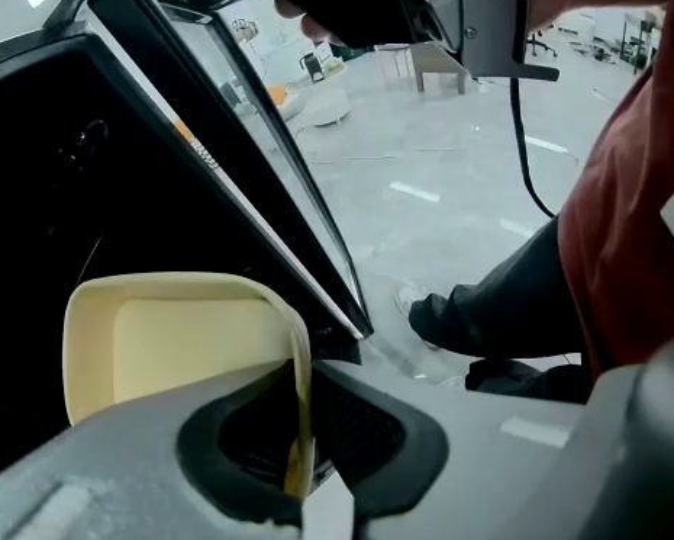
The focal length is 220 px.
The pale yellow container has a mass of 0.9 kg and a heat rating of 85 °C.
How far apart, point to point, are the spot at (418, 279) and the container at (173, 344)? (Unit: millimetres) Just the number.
954
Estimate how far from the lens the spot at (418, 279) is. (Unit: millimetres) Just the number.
953
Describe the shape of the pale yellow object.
Rectangular with rounded corners, open and hollow.
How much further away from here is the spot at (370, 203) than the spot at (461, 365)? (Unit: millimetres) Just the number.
484
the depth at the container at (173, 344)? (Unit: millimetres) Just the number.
119
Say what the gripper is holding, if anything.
The gripper is holding a pale yellow container by its side.
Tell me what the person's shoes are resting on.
The pale, shiny floor.
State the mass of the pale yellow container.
The pale yellow container has a mass of 0.9 kg.
